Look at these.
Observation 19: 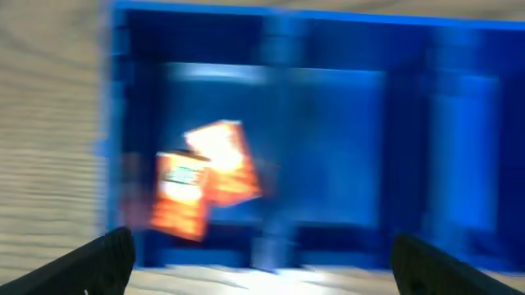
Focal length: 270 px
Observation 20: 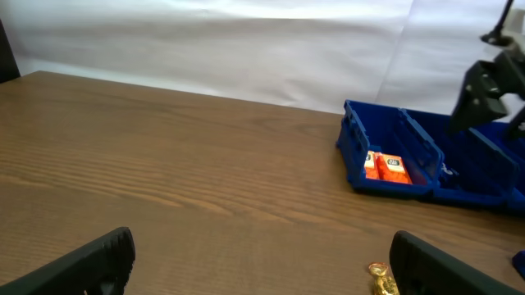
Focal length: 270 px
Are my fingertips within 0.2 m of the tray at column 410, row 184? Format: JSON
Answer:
{"answer": false}
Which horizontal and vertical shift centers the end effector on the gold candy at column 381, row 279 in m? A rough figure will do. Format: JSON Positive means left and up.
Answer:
{"left_m": -0.12, "up_m": -0.16}
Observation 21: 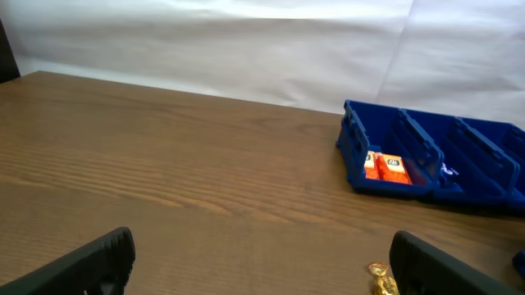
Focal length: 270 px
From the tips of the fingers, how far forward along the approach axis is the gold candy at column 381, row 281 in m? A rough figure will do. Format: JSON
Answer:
{"answer_m": 0.11}
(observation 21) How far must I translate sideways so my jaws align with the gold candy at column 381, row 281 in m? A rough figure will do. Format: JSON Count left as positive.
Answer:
{"left_m": -0.11}
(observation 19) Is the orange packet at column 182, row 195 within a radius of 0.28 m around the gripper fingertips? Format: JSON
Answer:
{"answer": true}
